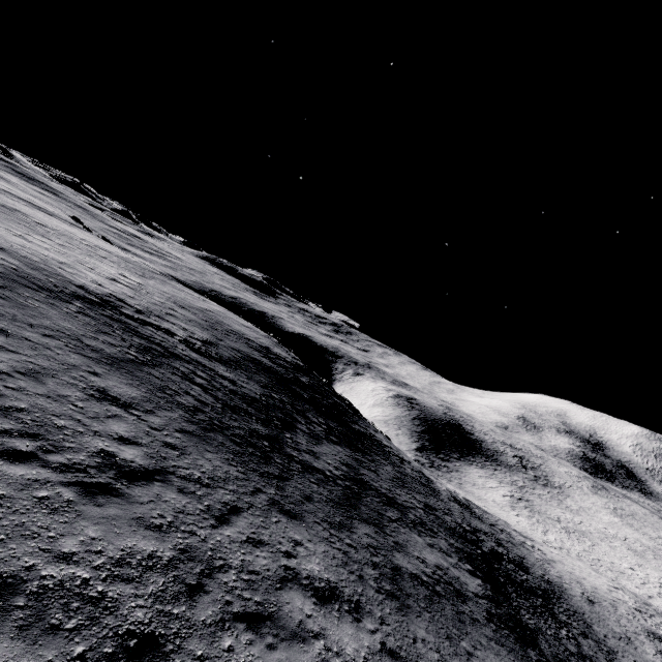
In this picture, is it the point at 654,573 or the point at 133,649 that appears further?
the point at 654,573

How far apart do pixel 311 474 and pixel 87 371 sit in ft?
30.6

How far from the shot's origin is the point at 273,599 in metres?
7.18

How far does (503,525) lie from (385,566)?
2858cm

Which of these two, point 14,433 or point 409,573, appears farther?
point 409,573

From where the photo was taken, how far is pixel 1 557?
4.68 meters

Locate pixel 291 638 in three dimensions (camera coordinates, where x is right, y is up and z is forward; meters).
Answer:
(-0.79, -6.13, 6.60)

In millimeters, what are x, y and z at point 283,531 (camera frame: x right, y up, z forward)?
(-1366, -5811, 9609)

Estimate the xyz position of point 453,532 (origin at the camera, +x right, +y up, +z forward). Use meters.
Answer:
(7.78, -12.76, 21.00)

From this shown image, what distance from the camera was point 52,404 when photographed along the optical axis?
8.02m

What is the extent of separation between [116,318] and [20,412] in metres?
9.46

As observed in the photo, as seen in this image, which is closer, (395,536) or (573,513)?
(395,536)

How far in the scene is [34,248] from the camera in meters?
18.4

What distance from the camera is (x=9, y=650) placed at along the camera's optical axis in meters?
3.94

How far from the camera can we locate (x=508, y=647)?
1276cm

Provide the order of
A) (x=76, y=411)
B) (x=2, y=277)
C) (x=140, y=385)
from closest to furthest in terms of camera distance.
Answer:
1. (x=76, y=411)
2. (x=140, y=385)
3. (x=2, y=277)

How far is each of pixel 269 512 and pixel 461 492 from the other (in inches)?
2306

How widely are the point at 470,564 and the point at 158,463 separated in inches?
710

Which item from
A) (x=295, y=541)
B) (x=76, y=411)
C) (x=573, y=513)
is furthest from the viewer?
(x=573, y=513)

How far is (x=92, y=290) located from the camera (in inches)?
677

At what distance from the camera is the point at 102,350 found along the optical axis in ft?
39.5

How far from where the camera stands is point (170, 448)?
9.48 meters

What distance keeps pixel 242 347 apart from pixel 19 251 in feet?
44.3
